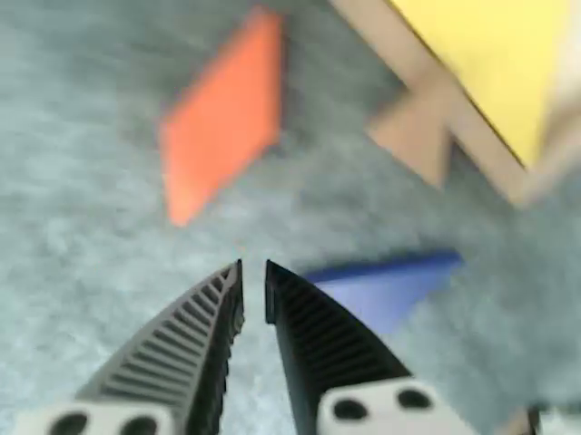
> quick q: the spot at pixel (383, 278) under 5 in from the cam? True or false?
false
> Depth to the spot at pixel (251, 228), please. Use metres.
I'd say 0.157 m.
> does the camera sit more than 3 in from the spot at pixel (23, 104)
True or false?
true
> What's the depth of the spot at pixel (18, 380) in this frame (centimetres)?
Around 18.1 cm.
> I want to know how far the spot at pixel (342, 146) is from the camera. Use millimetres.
Looks like 144 mm.
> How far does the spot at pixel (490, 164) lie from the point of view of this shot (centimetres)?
It's 14.4 cm away.
